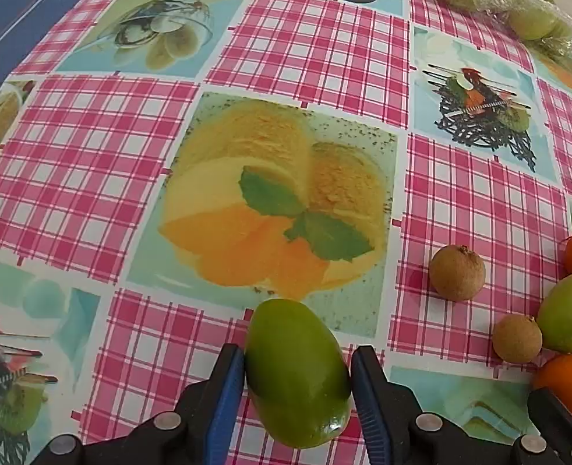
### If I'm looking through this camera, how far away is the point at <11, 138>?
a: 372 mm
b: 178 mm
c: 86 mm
b

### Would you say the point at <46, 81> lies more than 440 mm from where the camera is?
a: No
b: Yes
a

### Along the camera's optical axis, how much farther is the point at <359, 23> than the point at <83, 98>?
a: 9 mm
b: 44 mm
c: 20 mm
b

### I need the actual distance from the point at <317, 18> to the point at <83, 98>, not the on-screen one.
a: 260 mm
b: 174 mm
b

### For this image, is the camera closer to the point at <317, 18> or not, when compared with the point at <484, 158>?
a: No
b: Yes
a

